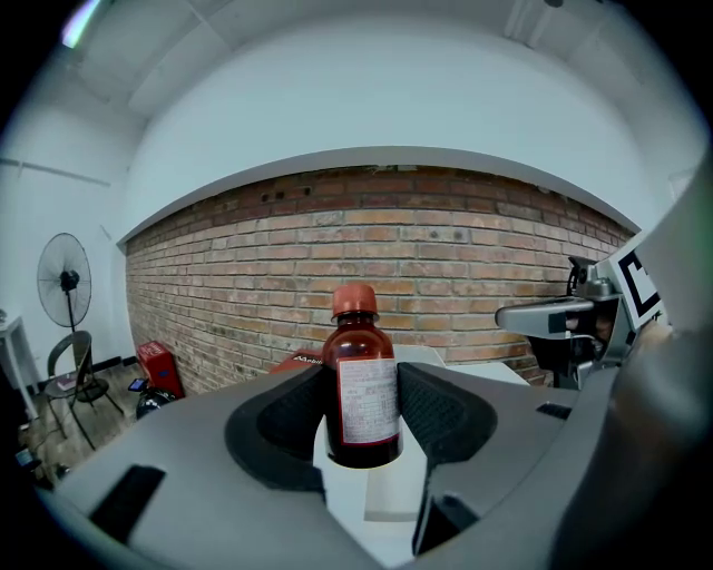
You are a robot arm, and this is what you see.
the spot at (x=422, y=262) observed depth: 515 mm
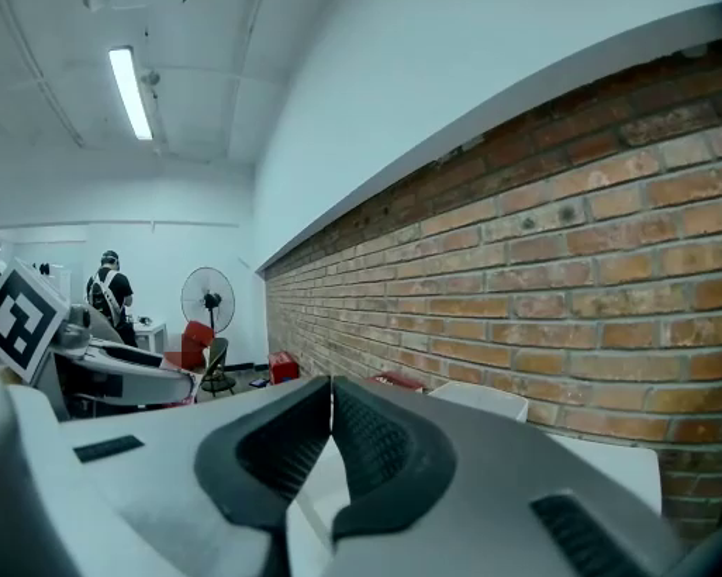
the spot at (x=352, y=411) observed depth: 94 mm
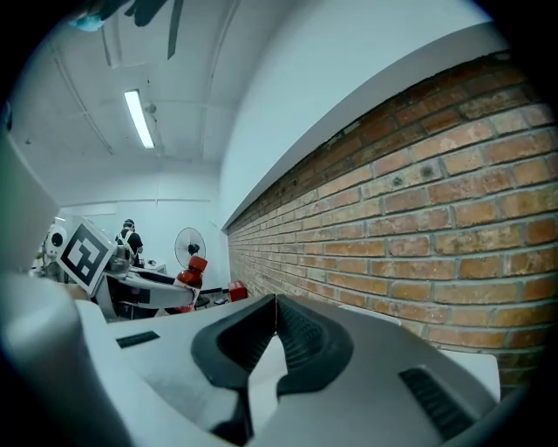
the spot at (x=234, y=297) observed depth: 1431 mm
